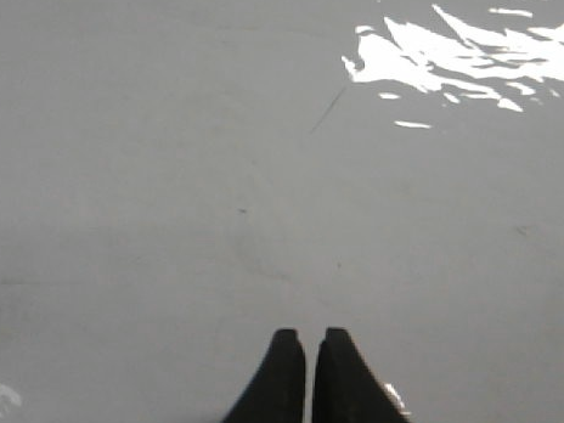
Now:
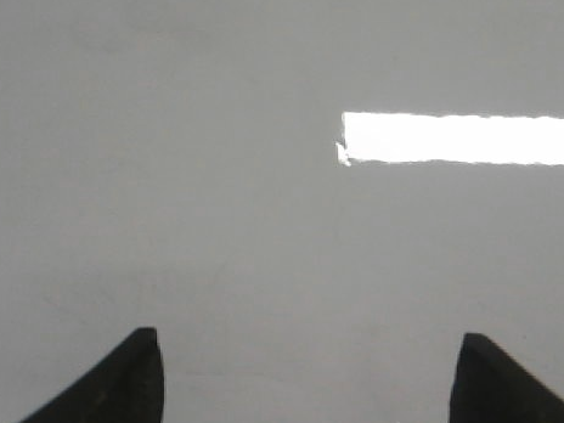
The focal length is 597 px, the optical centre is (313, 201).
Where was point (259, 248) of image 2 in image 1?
out of view
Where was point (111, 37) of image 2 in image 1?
out of view
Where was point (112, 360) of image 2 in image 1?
on the gripper
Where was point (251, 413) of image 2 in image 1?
[294, 68]
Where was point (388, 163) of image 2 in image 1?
out of view
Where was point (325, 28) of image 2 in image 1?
out of view
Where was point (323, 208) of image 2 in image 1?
out of view
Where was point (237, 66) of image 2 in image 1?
out of view
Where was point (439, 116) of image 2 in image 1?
out of view
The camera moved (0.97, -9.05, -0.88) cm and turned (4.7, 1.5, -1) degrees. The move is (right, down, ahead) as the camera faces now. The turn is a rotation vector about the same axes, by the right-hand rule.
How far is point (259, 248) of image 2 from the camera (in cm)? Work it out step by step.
Same point in image 1: out of view, so can't triangulate
Depth by eye ≈ 19.9 cm
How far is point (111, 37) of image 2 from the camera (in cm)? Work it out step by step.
Same point in image 1: out of view, so can't triangulate
Depth by eye ≈ 21.4 cm
